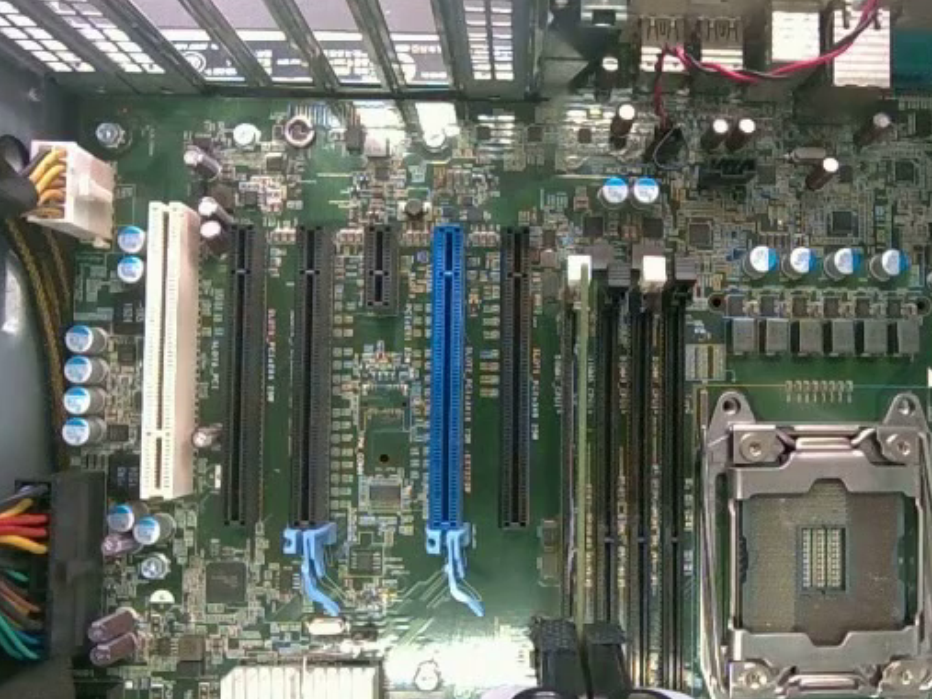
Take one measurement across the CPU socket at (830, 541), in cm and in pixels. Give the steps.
Actual span ≈ 8.3 cm
Edges: (829, 695), (832, 423)
Span in the image = √((832 − 829)² + (695 − 423)²) = 272 px
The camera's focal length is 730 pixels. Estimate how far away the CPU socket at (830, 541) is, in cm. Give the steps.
Distance from the camera = focal length × actual span / span in the image = 730 × 8.3 / 272 = 22.3 cm
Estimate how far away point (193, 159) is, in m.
0.212
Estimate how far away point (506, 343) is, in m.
0.222
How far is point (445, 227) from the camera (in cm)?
21.8
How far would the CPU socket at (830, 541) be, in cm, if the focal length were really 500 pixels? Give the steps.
Distance from the camera = focal length × actual span / span in the image = 500 × 8.3 / 272 = 15.3 cm
